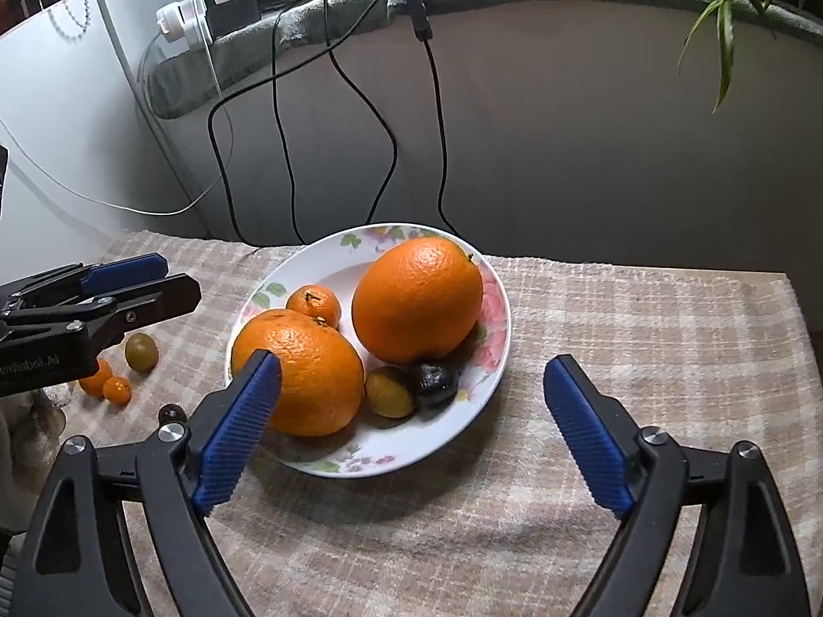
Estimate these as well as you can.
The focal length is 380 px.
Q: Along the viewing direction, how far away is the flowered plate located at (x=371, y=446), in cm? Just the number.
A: 16.8
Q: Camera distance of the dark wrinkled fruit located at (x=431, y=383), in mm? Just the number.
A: 176
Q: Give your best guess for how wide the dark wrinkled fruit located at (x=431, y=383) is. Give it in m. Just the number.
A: 0.025
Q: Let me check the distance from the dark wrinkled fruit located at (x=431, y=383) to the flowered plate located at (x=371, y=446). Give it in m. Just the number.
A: 0.045
